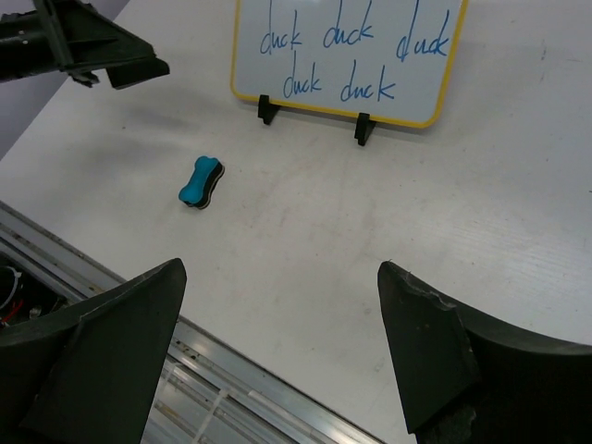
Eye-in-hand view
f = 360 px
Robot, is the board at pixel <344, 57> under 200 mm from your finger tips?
no
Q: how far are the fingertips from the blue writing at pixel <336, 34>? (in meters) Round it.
My estimate: 0.38 m.
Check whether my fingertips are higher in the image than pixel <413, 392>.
Yes.
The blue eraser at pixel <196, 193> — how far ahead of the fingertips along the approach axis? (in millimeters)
Something like 255 mm.
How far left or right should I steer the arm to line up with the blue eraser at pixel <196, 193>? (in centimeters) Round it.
13 cm to the left to line up with the blue eraser at pixel <196, 193>.
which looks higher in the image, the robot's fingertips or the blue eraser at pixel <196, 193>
In the image, the blue eraser at pixel <196, 193> appears higher than the robot's fingertips.
